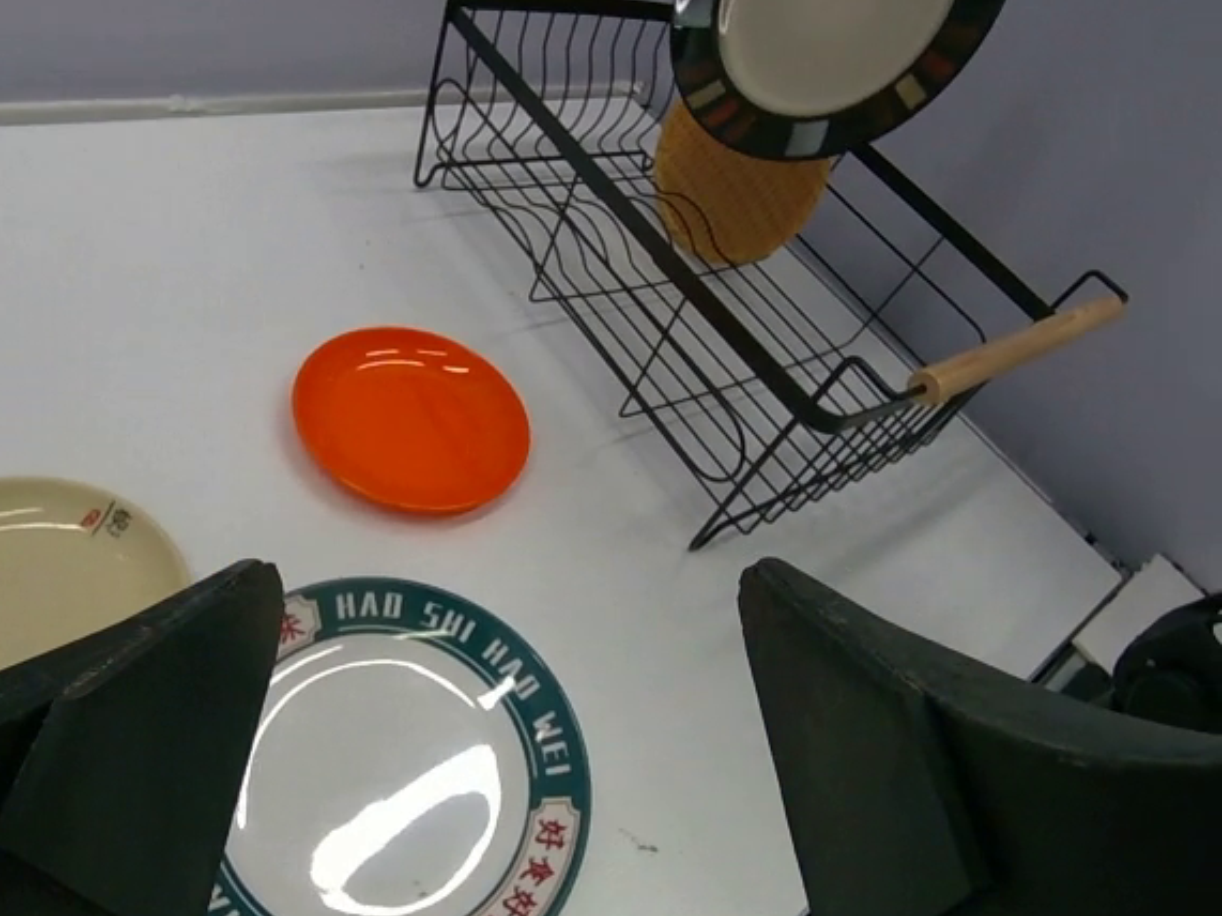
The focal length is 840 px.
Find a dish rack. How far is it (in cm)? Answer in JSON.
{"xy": [572, 82], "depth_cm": 89.5}
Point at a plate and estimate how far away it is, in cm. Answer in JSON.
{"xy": [411, 833], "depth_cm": 38.3}
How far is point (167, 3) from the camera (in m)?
0.62
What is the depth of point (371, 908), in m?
0.36
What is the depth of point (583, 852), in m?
0.39
